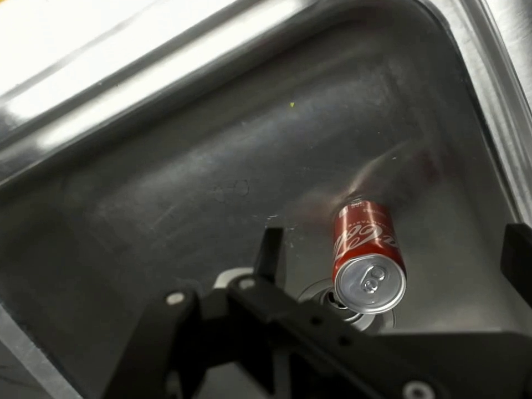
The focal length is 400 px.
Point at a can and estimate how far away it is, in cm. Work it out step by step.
Pixel: (366, 239)
Opposite edges: (333, 257), (402, 257)
Apparent span = 402 − 333 = 69 px
Actual span ≈ 5.4 cm
Distance = focal length × actual span / apparent span = 400 × 5.4 / 69 = 31.3 cm
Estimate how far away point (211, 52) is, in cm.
23.4
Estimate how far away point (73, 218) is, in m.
0.38
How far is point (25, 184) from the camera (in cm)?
29.5
